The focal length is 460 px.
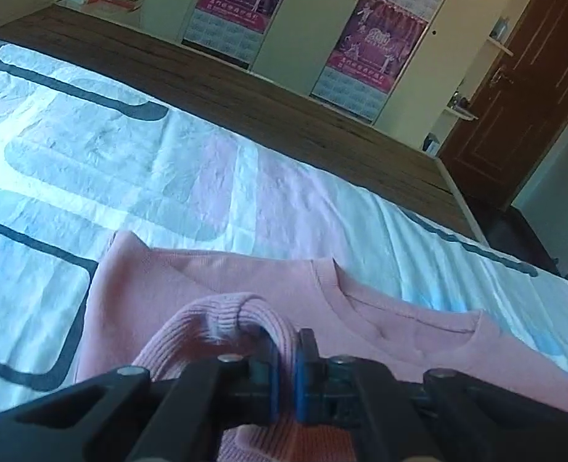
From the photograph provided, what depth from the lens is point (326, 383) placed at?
0.108m

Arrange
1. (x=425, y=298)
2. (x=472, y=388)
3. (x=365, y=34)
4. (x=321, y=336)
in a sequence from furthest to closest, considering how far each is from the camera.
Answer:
(x=365, y=34)
(x=425, y=298)
(x=321, y=336)
(x=472, y=388)

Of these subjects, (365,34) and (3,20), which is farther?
(365,34)

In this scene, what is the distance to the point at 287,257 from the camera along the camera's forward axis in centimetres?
39.3

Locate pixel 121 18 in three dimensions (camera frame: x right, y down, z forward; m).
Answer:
(-0.780, -1.017, 1.943)

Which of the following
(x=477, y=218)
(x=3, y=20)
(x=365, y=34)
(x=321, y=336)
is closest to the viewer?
(x=321, y=336)

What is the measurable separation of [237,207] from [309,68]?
2.115m

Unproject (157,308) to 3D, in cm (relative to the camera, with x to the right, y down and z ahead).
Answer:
(-8.1, 4.9, 28.4)

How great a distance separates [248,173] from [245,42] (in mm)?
2018

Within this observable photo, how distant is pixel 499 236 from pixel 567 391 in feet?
9.346

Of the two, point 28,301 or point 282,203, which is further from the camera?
point 282,203

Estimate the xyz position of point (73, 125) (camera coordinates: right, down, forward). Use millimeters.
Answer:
(-203, -101, 402)

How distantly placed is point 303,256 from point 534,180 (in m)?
3.527

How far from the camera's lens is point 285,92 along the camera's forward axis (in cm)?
187.6

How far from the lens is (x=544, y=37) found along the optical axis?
264.1 cm

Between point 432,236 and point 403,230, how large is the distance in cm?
4.8

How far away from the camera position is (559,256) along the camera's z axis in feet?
9.396

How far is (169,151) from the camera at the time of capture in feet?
1.445

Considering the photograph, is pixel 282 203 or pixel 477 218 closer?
pixel 282 203

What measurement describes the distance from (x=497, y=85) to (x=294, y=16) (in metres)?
1.581

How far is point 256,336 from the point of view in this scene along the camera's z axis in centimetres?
14.5

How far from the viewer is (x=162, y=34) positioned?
2222 millimetres

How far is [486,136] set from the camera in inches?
121.24
